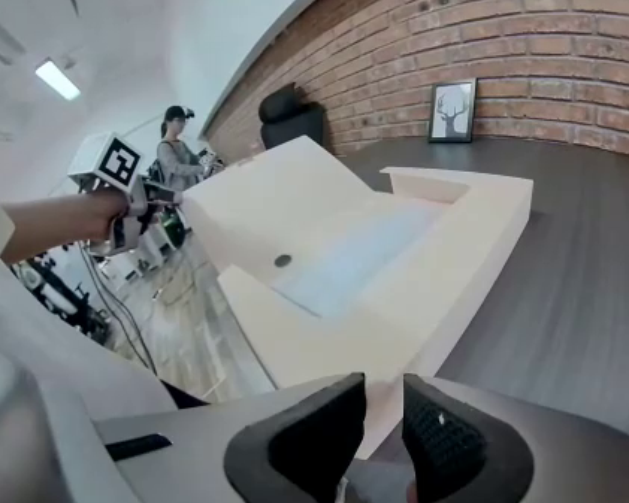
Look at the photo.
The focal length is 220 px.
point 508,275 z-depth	15.8 cm.
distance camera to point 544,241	16.4 cm.
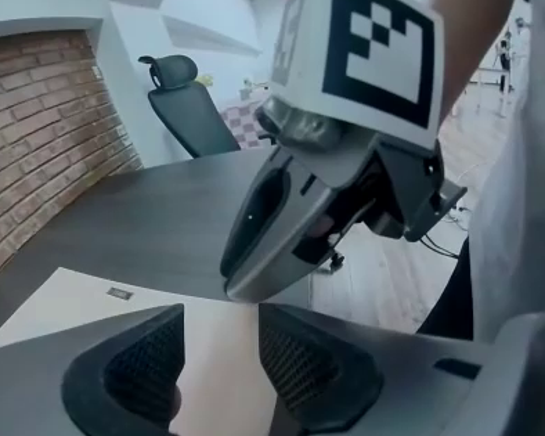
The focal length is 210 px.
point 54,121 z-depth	43.0 cm.
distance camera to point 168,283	23.9 cm.
